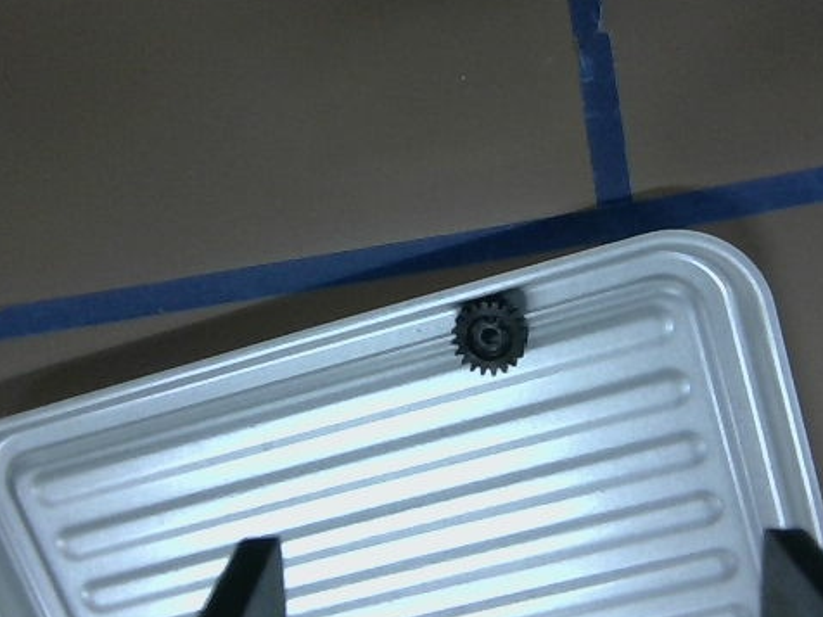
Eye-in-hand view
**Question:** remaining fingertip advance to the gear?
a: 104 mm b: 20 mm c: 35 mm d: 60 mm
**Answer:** d

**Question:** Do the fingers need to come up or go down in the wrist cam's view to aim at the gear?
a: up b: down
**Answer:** a

